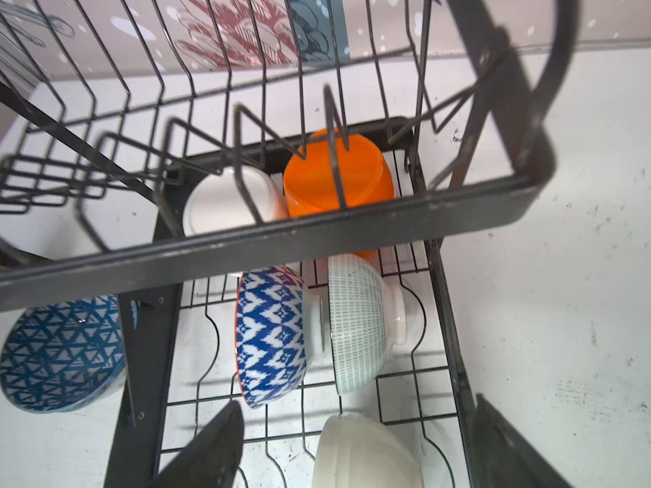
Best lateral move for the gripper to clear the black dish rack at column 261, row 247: right.
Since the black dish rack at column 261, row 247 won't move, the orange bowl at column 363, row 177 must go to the left in the image to meet it.
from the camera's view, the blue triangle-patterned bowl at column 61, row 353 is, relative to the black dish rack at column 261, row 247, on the left.
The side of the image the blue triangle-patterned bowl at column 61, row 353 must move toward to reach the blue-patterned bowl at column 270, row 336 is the right.
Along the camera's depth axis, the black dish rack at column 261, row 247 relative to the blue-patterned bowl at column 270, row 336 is closer.
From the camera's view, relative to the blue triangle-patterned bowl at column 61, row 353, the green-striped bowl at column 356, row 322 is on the right.
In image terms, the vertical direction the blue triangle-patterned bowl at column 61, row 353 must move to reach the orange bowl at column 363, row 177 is up.
